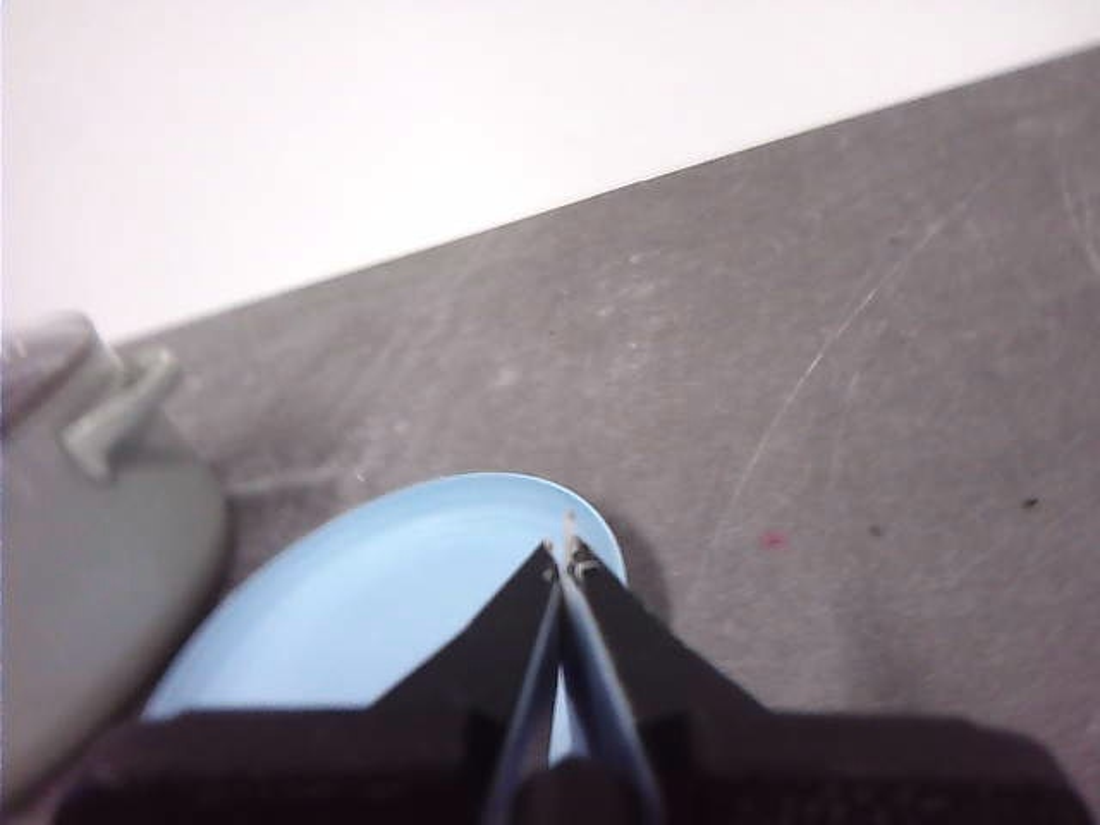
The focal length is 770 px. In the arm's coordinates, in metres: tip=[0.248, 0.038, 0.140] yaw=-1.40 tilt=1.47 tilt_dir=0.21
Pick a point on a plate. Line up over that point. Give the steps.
Plate: at (370, 604)
Spot straight below the gripper: below the image
Gap right in the image ≈ -0.120 m
Gap up in the image ≈ 0.144 m
Image right, in the arm's axes = (cos(yaw), sin(yaw)) = (cos(-1.40), sin(-1.40)) = (0.170, -0.985)
Image up, in the arm's axes = (-sin(yaw), cos(yaw)) = (0.985, 0.170)
Move = gap right * image right + gap up * image up = -0.120 * (0.170, -0.985) + 0.144 * (0.985, 0.170) = (0.121, 0.143) m
Target = tip + move = (0.248, 0.038) + (0.121, 0.143) = (0.369, 0.181) m
Length of the move = sqrt(0.121^2 + 0.143^2) = 0.187 m
Lined up before moving (within 0.02 m)? 0.187 >= 0.02, so no
